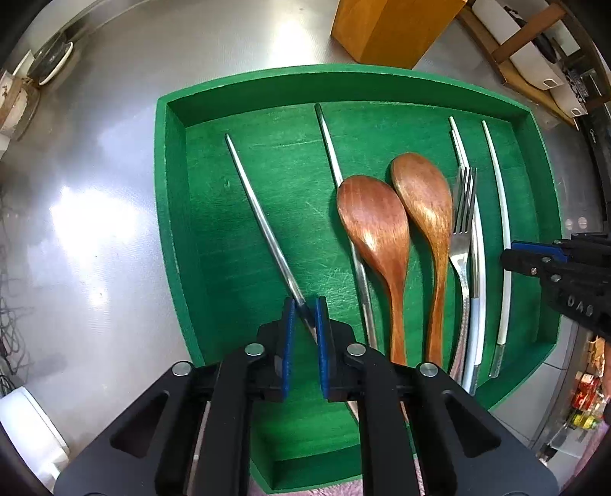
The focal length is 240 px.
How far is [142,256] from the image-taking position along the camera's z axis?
130mm

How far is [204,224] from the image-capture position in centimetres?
12.4

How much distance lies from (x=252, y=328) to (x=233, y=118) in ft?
0.415

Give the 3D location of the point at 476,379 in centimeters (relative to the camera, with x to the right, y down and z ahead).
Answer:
(14.7, 11.4, 13.7)

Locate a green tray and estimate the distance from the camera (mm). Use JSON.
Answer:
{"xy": [167, 191], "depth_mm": 93}

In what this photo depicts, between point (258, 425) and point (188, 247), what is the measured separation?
127 mm

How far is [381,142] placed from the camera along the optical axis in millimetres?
135

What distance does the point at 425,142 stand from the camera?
0.139 meters

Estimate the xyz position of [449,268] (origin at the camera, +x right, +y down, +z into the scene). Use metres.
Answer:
(0.099, 0.015, 0.139)

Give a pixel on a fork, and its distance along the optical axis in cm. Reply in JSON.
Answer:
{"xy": [464, 213], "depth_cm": 13.5}

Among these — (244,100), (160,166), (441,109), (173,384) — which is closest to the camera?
(173,384)

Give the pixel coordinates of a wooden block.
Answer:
(393, 27)

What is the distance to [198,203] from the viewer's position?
12.3cm

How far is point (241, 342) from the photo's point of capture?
0.412 feet

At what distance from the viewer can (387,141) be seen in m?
0.136

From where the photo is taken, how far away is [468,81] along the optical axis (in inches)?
6.41

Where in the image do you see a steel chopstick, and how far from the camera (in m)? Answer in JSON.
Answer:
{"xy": [259, 213], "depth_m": 0.127}

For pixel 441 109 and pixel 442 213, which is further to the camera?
pixel 441 109

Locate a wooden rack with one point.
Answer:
(527, 33)

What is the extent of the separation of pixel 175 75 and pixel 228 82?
94 millimetres

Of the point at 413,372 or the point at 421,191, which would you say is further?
the point at 421,191

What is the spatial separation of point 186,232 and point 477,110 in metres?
0.244
